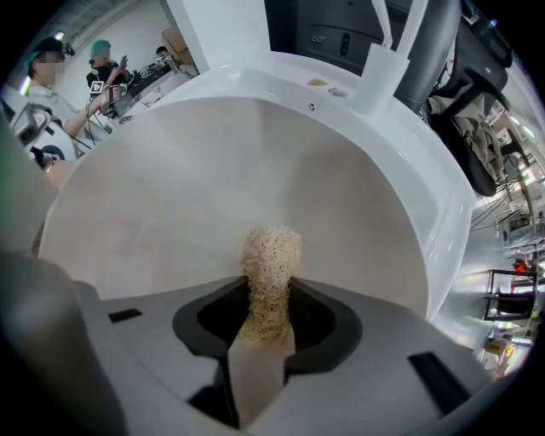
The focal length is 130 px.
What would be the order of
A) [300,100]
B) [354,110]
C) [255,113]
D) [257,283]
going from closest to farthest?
[257,283]
[255,113]
[354,110]
[300,100]

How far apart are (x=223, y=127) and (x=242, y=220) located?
0.103 meters

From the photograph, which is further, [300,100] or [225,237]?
[300,100]

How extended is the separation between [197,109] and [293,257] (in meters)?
0.170

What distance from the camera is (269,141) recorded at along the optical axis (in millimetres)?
129

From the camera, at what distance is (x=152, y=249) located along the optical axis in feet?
0.383

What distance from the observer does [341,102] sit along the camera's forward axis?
0.551 feet

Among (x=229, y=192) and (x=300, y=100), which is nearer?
(x=229, y=192)

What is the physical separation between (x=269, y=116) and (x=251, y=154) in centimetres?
4.5

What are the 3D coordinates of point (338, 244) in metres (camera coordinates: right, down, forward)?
(0.073, 0.032, 0.126)

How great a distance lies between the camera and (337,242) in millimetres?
126

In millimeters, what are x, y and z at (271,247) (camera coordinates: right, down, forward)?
(1, 25, 95)

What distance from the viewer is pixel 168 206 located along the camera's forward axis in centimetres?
12.7

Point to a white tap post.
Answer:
[381, 72]

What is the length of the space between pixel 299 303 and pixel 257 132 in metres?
0.160

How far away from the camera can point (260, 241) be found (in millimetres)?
97

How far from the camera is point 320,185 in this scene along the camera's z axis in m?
0.130

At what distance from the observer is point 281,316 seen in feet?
0.285
